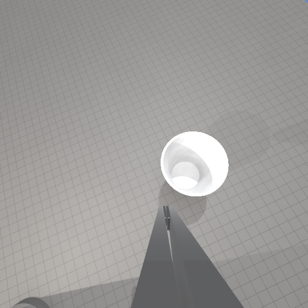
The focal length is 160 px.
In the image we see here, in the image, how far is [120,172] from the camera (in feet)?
1.06

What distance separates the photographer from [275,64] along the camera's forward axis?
361 millimetres

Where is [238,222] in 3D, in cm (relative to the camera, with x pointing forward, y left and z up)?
(28.1, -14.7, -11.8)

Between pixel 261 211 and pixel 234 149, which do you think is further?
pixel 234 149

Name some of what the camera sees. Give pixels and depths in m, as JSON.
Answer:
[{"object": "cup", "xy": [194, 164], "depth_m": 0.307}]

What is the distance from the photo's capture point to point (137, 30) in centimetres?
42.5

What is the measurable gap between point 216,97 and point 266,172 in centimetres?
18.0

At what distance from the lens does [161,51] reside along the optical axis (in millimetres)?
399

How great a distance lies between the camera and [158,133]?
1.114 feet

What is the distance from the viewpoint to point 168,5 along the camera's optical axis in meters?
0.44

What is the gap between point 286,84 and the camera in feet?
1.13

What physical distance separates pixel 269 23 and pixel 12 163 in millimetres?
681

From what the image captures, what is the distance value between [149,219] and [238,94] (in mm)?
318

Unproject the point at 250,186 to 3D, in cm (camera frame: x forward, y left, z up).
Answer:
(29.5, -17.8, -6.0)

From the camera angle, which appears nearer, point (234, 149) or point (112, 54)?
point (234, 149)

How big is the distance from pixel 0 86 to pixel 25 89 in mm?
73

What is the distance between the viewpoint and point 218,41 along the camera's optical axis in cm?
39.3
